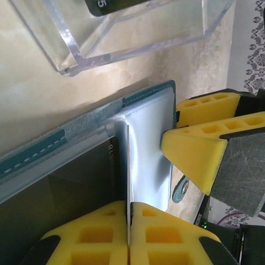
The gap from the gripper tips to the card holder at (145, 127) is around 4.6cm.
